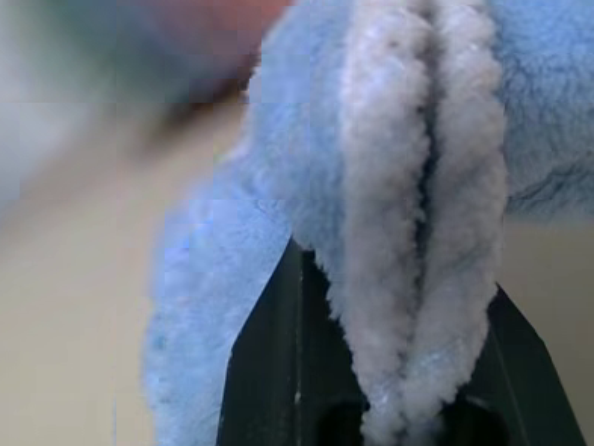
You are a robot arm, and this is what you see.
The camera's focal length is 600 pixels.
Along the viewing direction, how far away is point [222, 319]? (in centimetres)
around 10.8 cm

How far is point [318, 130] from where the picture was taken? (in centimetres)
around 6.3 cm

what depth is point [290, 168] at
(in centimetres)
around 6.7 cm

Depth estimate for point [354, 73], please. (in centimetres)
around 6.1 cm

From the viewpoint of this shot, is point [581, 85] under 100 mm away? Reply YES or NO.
YES

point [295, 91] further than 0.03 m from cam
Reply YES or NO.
YES

